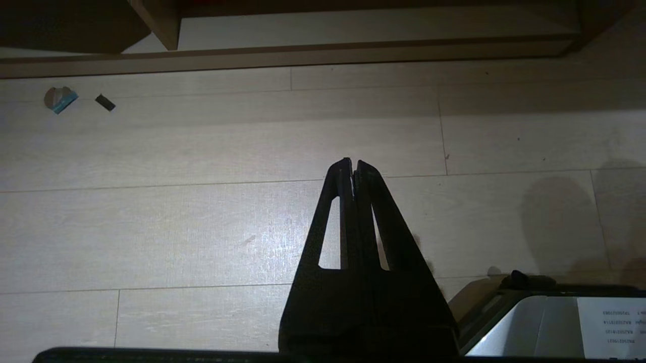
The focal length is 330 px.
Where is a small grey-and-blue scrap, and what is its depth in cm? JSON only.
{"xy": [62, 101], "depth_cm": 69.2}
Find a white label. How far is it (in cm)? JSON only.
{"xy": [612, 319], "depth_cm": 36.2}
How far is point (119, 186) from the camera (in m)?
0.656
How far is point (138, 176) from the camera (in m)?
0.660
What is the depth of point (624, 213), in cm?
63.1
